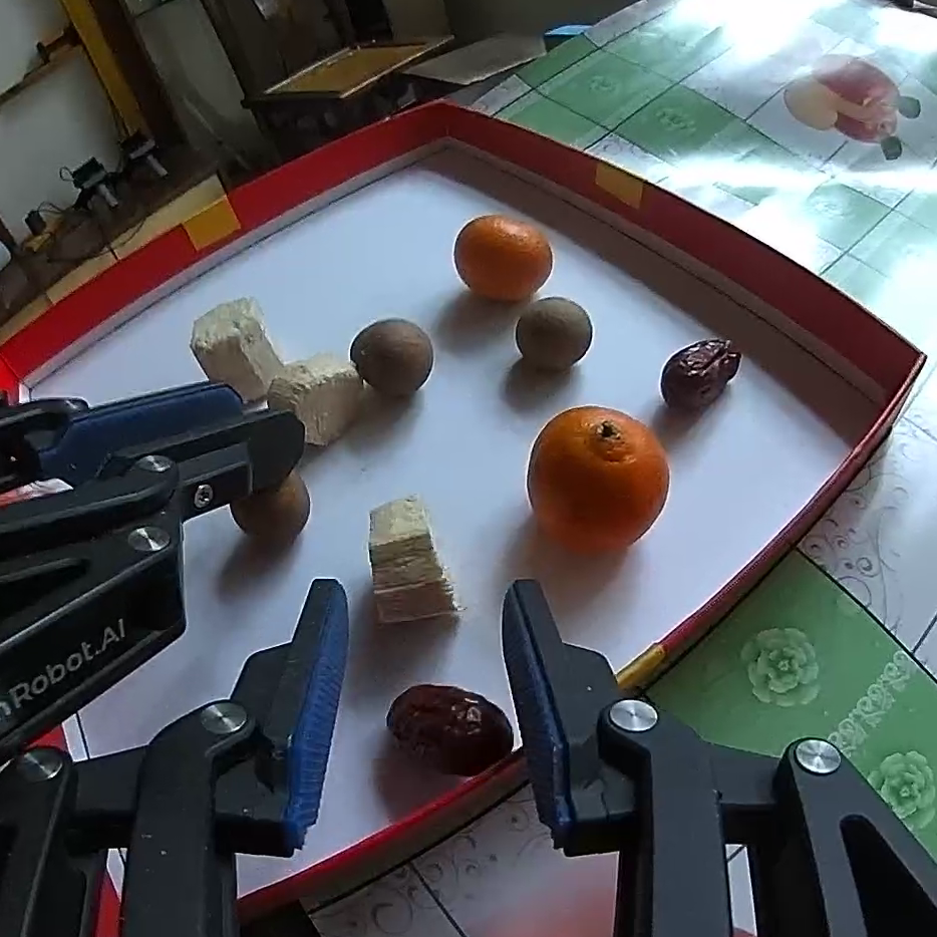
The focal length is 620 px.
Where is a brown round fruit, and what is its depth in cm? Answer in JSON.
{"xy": [389, 353], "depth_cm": 18.1}
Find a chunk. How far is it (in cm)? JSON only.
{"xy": [234, 349], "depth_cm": 19.5}
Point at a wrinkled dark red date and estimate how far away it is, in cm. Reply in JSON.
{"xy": [461, 733], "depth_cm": 11.2}
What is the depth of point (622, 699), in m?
0.085
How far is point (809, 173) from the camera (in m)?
0.243
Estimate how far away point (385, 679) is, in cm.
14.2
